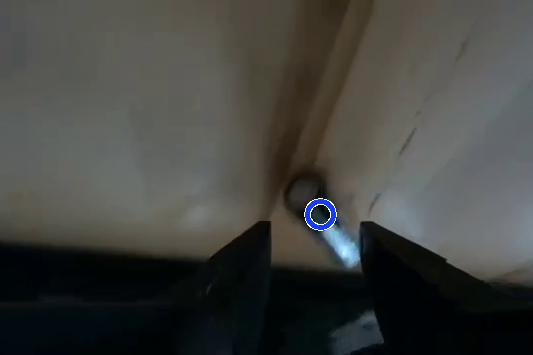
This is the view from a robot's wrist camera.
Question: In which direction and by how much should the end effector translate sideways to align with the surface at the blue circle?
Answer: 0.3 cm right

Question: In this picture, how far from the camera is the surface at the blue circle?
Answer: about 11.5 cm

